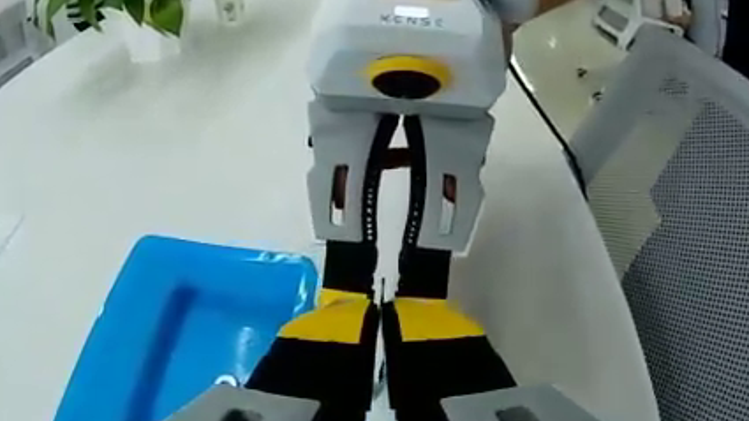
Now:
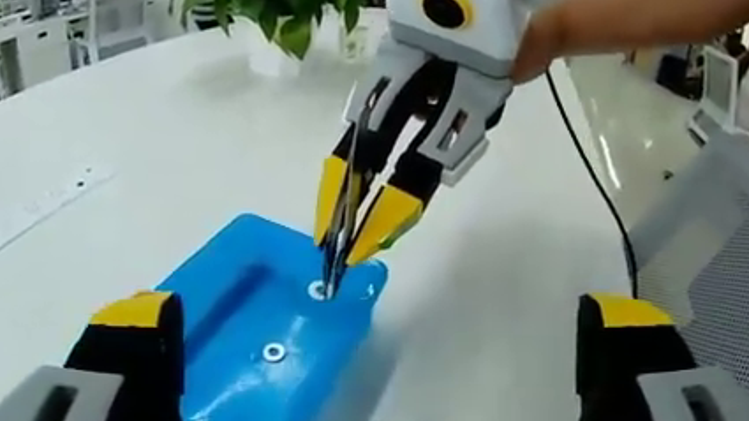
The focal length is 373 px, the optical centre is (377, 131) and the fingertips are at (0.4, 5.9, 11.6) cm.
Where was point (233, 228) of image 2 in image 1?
[137, 257]
